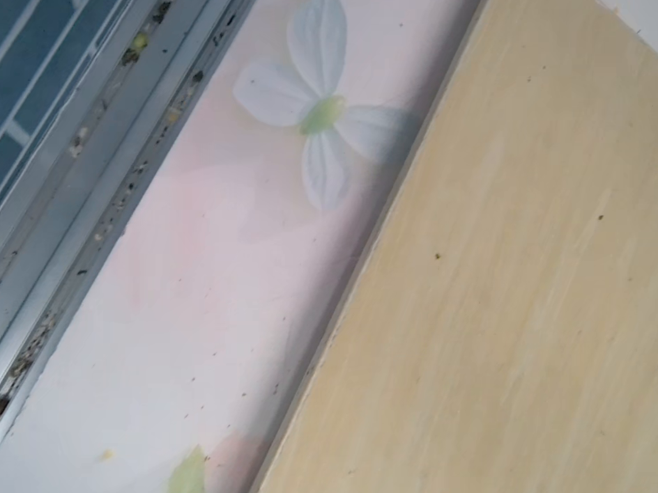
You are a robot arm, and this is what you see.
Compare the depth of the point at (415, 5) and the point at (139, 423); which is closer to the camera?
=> The point at (139, 423).
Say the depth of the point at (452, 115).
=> About 11.3 in.
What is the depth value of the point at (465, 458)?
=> About 11.0 in.
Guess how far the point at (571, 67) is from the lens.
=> About 12.3 in.
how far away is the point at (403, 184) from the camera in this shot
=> About 10.9 in.
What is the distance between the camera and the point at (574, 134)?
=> About 12.2 in.
